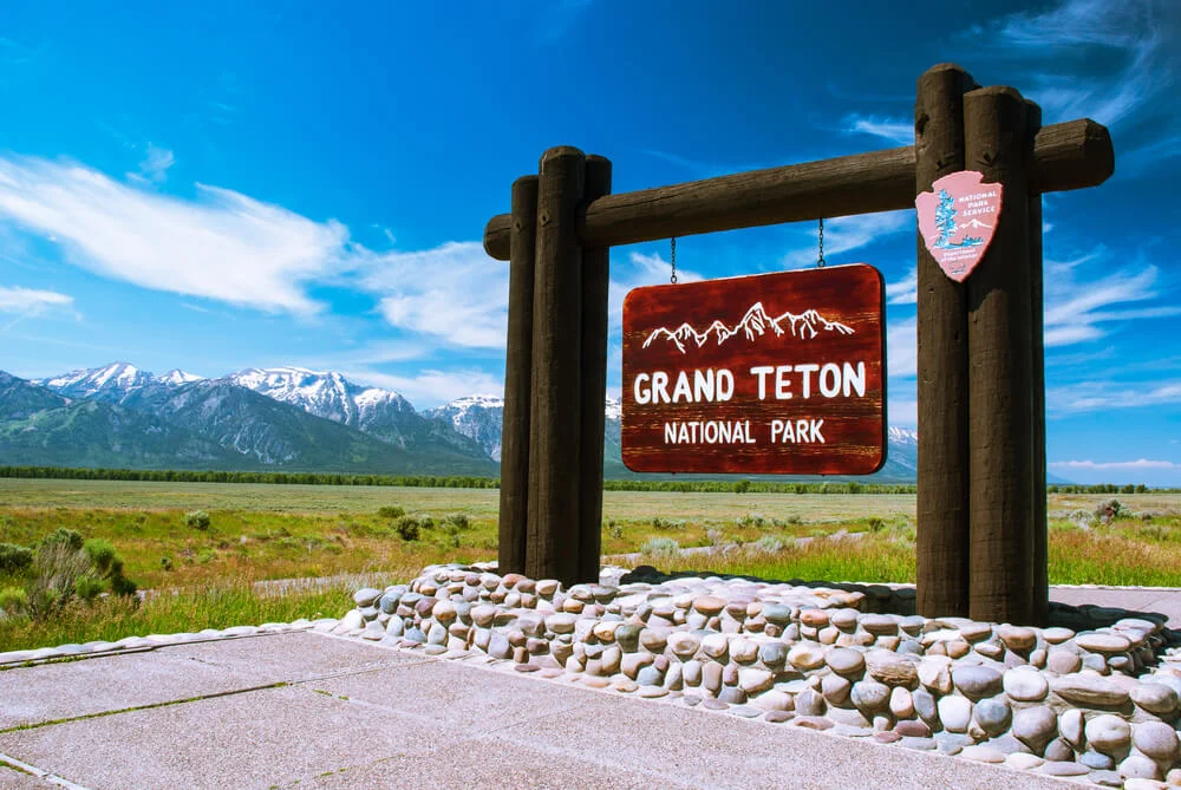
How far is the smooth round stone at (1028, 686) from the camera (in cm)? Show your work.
Edges: (1002, 684), (1048, 684)
Real size ≈ 25.5 cm
Size in pixels = 1048 − 1002 = 46 px
Focal length ≈ 860 px
Depth = focal length × real size ÷ size in pixels = 860 × 25.5 ÷ 46 = 476.7 cm
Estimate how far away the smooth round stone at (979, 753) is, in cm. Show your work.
Edges: (961, 751), (1005, 757)
Real size ≈ 23.9 cm
Size in pixels = √((1005 − 961)² + (757 − 751)²) = 44 px
Depth = focal length × real size ÷ size in pixels = 860 × 23.9 ÷ 44 = 467.1 cm
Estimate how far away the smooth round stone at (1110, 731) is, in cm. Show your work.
Edges: (1084, 733), (1130, 733)
Real size ≈ 24.2 cm
Size in pixels = 1130 − 1084 = 46 px
Depth = focal length × real size ÷ size in pixels = 860 × 24.2 ÷ 46 = 452.4 cm
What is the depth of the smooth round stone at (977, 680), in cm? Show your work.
Edges: (952, 682), (1002, 682)
Real size ≈ 28.5 cm
Size in pixels = 1002 − 952 = 50 px
Depth = focal length × real size ÷ size in pixels = 860 × 28.5 ÷ 50 = 490.2 cm
